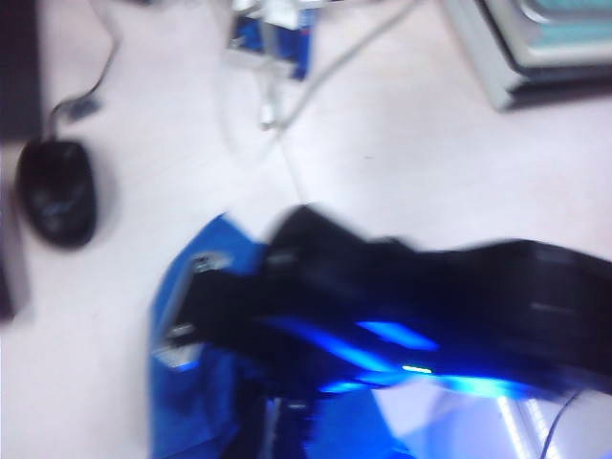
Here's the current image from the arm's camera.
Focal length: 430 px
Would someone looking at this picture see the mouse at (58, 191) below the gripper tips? no
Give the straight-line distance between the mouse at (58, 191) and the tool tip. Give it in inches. 14.1 in
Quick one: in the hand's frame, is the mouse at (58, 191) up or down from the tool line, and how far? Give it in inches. 2.9 in down
